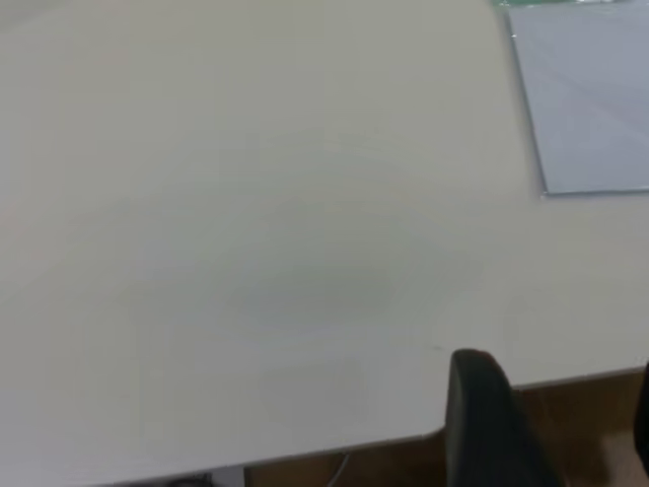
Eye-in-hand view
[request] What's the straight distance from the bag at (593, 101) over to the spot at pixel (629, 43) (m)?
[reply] Approximately 0.080 m.
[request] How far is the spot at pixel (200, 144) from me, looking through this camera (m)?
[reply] Approximately 0.557 m.
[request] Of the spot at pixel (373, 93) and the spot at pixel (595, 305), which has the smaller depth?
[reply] The spot at pixel (595, 305).
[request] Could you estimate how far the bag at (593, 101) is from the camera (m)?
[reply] Approximately 0.560 m.
